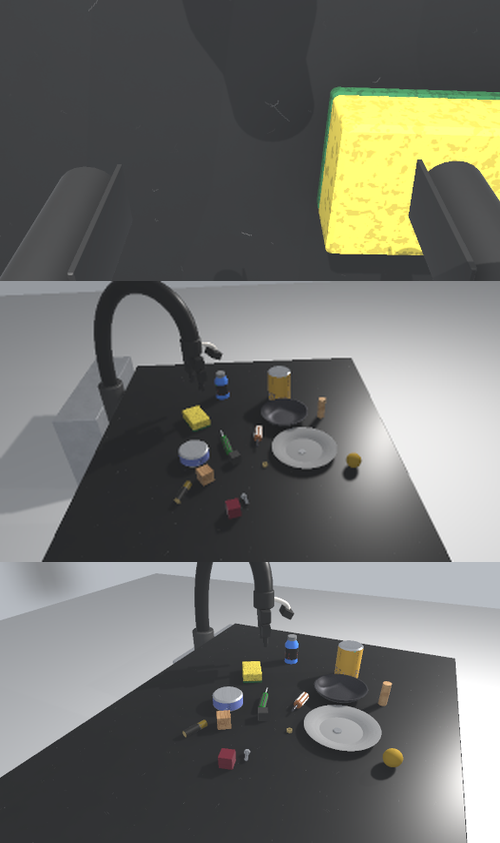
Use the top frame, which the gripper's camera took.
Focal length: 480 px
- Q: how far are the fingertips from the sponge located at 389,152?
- Roughly 2.9 inches.
